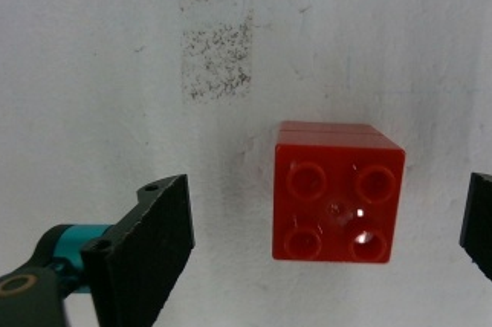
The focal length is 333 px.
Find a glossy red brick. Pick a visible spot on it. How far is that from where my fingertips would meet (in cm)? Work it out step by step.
Where the fingertips would meet: pixel (317, 197), depth ~ 11.2 cm
Glossy red brick: pixel (338, 196), depth ~ 8.2 cm
Forward = object depth - fingertip depth = 8.2 - 11.2 = -3.0 cm
Right of the fingertips ~ 0.3 cm
Down from the fingertips ~ -0.2 cm
Straight-line distance = sqrt(forward**2 + right**2 + down**2) = sqrt((-3.0)**2 + 0.3**2 + (-0.2)**2) = 3.0 cm
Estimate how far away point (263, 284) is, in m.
0.140
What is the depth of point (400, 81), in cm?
11.5
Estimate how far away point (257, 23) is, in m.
0.109
